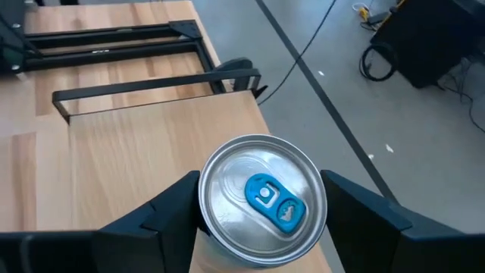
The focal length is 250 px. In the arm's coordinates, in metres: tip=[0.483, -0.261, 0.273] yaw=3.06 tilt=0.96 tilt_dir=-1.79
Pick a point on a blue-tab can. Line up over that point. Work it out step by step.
Blue-tab can: at (261, 199)
Where the gripper would land: (263, 179)
Offset right in the image ~ -0.002 m
Offset up in the image ~ -0.010 m
Image right, in the arm's axes = (cos(yaw), sin(yaw)) = (cos(3.06), sin(3.06)) = (-0.997, 0.082)
Image up, in the arm's axes = (-sin(yaw), cos(yaw)) = (-0.082, -0.997)
Move = offset right * image right + offset up * image up = -0.002 * (-0.997, 0.082) + (-0.010) * (-0.082, -0.997) = (0.003, 0.010) m
Target = tip + move = (0.483, -0.261) + (0.003, 0.010) = (0.486, -0.251) m
Length of the move = sqrt(0.003**2 + 0.010**2) = 0.010 m
Lined up before the move (within 0.02 m)? 0.010 < 0.02, so yes
